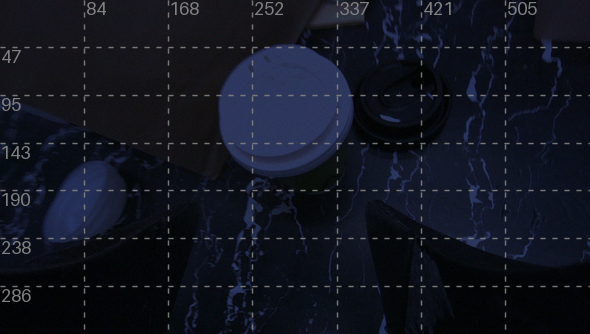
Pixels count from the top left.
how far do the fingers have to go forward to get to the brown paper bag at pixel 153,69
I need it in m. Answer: ~0.103 m
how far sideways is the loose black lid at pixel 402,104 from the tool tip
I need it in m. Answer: right: 0.103 m
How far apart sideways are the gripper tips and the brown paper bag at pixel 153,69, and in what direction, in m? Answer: left: 0.088 m
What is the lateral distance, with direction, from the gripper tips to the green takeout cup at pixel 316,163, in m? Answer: right: 0.021 m
